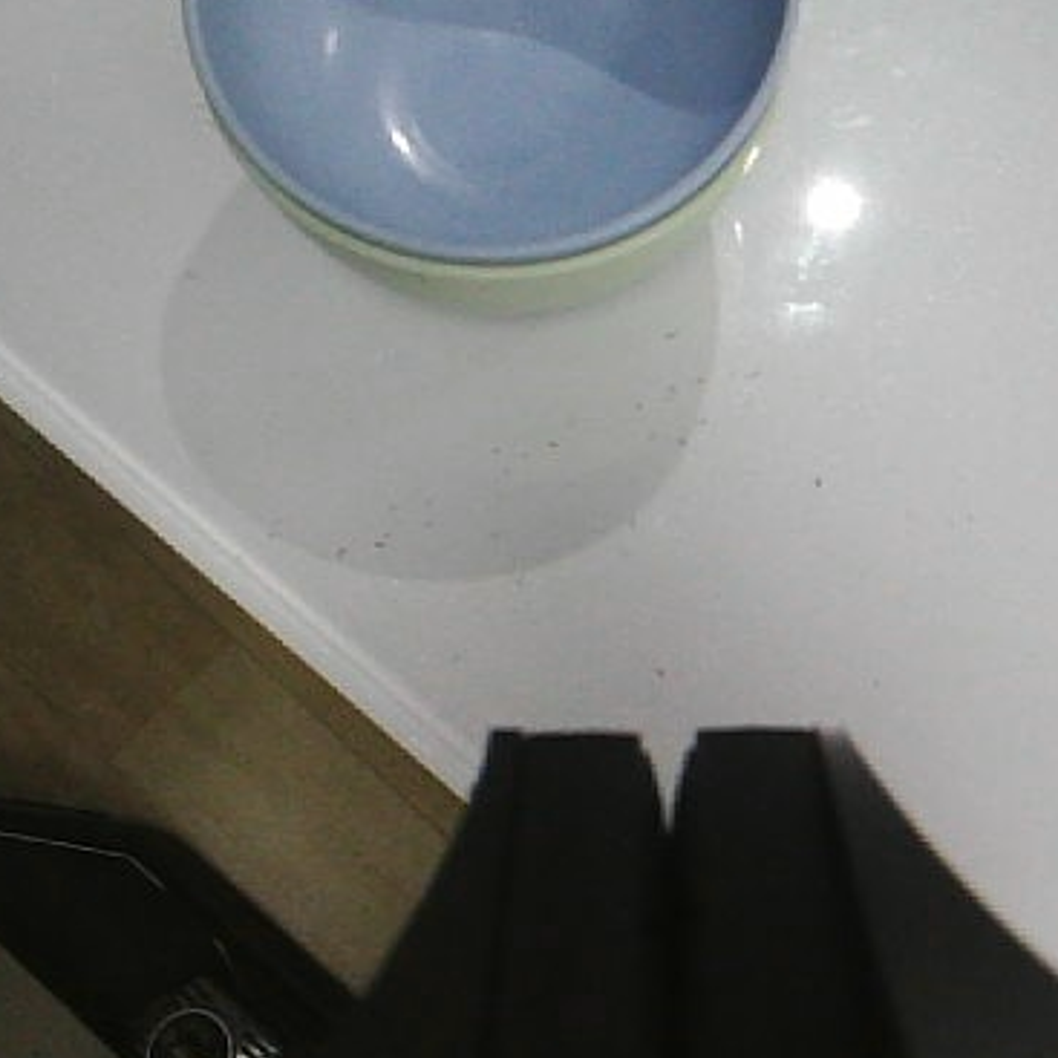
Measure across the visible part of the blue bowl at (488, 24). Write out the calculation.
Physical size: about 13.0 cm
Edge pixels: (188, 31), (785, 31)
Size in pixels = 785 - 188 = 597 px
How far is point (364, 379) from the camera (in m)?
0.354
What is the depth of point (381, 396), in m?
0.353
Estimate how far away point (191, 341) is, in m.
0.357
